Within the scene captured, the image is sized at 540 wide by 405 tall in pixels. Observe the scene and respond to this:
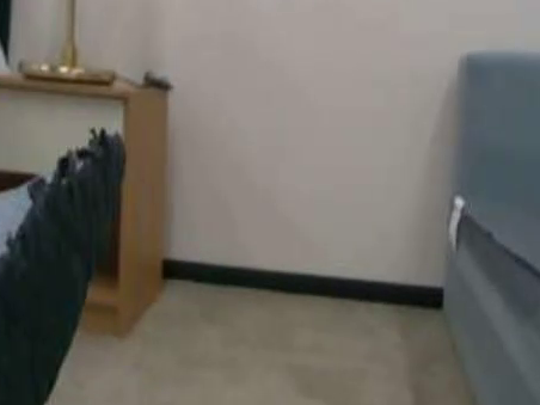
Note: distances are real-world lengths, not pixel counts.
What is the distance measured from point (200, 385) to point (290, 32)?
0.824 meters

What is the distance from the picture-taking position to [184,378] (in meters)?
1.268

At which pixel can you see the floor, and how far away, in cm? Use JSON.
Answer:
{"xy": [278, 369], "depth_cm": 133.7}

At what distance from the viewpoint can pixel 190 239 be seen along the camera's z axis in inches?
70.03

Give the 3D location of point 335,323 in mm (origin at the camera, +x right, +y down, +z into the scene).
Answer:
(180, 246, 1592)

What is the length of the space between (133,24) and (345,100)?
0.657 m

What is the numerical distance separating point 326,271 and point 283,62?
48.6 centimetres

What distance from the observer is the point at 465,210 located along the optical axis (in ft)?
4.242

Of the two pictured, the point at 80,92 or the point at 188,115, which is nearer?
the point at 80,92

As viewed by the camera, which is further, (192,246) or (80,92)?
(192,246)

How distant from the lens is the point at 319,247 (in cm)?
174.4

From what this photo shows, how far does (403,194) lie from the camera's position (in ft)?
5.582

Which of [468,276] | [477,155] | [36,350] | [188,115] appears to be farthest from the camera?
[188,115]

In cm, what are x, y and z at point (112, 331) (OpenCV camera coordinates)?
(-37.3, 23.0, 143.8)

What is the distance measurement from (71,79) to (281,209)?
656mm

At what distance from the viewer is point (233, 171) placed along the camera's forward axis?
1.751 metres

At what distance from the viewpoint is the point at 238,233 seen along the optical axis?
1764 millimetres

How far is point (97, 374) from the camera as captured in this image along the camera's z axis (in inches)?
49.75

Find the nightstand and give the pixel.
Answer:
[71, 145]
